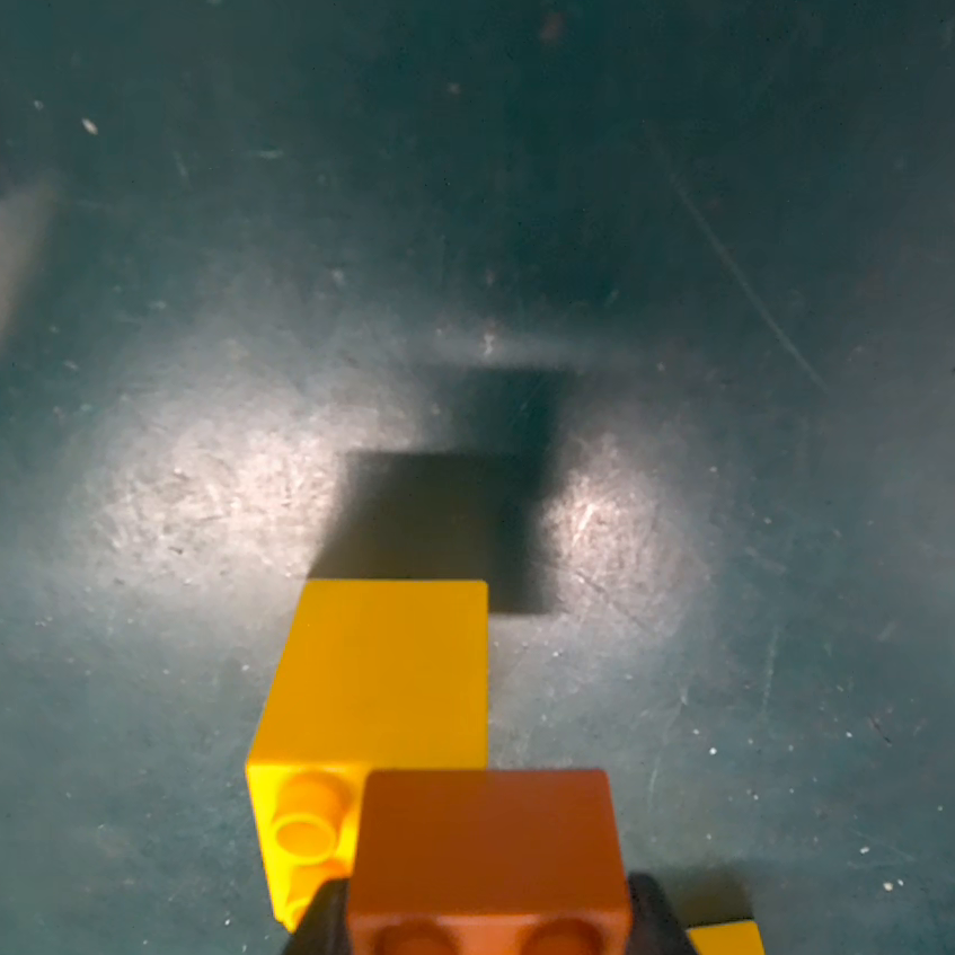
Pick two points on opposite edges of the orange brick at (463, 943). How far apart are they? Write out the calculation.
Physical span ≈ 3.0 cm
Opposite edges: (352, 943), (626, 943)
Span in pixels = 626 − 352 = 274 px
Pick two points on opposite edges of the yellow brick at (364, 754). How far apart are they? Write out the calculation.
Physical span ≈ 3.2 cm
Opposite edges: (249, 754), (486, 754)
Span in pixels = 486 − 249 = 237 px
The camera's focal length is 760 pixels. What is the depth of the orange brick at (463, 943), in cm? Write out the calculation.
Distance = focal length × physical span / span in pixels = 760 × 3.0 / 274 = 8.3 cm
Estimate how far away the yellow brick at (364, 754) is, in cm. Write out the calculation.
Distance = focal length × physical span / span in pixels = 760 × 3.2 / 237 = 10.3 cm
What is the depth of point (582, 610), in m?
0.134
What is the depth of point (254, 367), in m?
0.114
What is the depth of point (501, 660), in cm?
14.0
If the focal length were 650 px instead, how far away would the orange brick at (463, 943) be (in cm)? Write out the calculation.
Distance = focal length × physical span / span in pixels = 650 × 3.0 / 274 = 7.1 cm
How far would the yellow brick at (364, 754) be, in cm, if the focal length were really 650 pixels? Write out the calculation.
Distance = focal length × physical span / span in pixels = 650 × 3.2 / 237 = 8.8 cm
